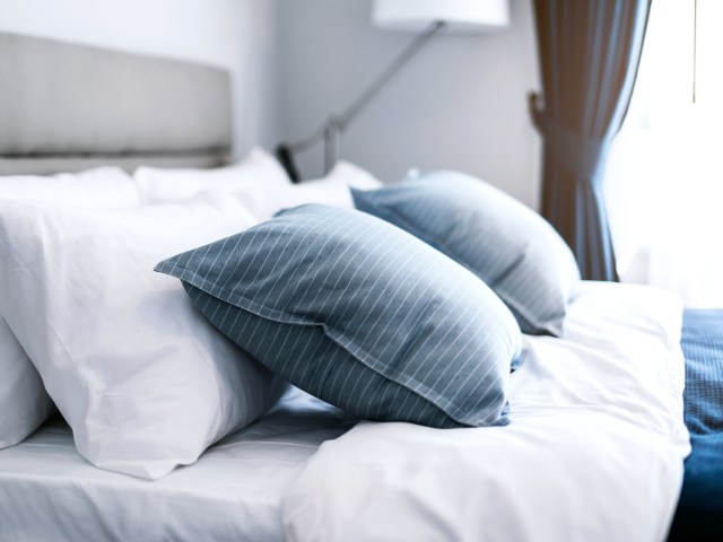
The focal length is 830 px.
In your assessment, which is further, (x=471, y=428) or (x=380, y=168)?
(x=380, y=168)

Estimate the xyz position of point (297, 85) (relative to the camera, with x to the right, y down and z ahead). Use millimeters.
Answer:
(-251, -731, 3264)

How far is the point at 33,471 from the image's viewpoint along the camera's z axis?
1.11 meters

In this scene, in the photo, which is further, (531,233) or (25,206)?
(531,233)

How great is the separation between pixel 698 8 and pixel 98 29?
1.74 m

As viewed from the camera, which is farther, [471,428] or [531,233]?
[531,233]

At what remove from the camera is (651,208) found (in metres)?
2.68

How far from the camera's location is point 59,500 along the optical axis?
1.07 meters

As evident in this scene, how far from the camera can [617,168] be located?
2777 millimetres

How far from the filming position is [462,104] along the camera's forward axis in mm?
3107

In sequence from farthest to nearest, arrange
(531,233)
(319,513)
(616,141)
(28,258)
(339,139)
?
(339,139)
(616,141)
(531,233)
(28,258)
(319,513)

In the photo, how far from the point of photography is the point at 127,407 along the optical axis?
112 centimetres

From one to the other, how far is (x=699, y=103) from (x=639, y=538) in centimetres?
198

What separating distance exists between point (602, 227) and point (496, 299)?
1.56 meters

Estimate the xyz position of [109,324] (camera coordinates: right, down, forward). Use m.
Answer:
(-0.35, 0.07, 1.15)

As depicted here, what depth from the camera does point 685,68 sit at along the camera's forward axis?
8.46 ft

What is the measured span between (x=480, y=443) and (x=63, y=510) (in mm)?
542

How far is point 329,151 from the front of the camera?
10.3 feet

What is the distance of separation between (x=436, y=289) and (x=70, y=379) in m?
0.52

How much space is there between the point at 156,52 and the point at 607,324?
142cm

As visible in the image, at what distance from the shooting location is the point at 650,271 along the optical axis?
8.71ft

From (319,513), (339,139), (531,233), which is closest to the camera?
(319,513)

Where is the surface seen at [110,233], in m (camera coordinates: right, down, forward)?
(-0.37, -0.06, 1.21)
